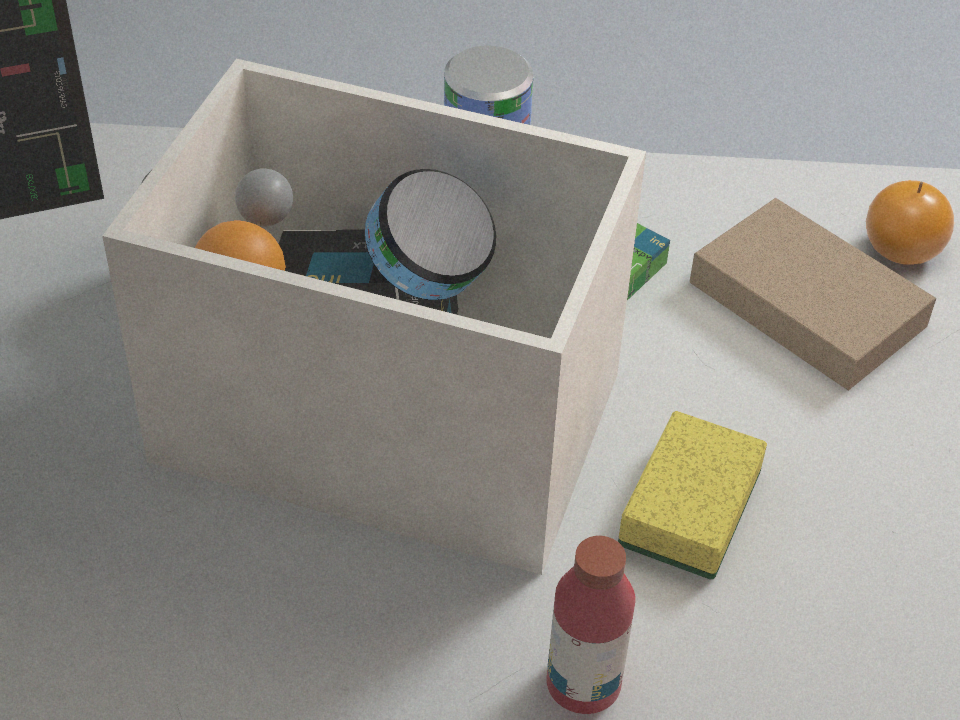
distance from the box at pixel (812, 292) to the point at (243, 122) is roughly 18 in
The can at pixel (430, 234) appears at a camera distance of 41 in.
The z-distance from the camera to the box at pixel (812, 292) is 49 in.
In the comparison between the point at (134, 21) and the ball at pixel (264, 197), the closer to the camera is the ball at pixel (264, 197).
The distance between the lens and the point at (49, 519) is 44 in.
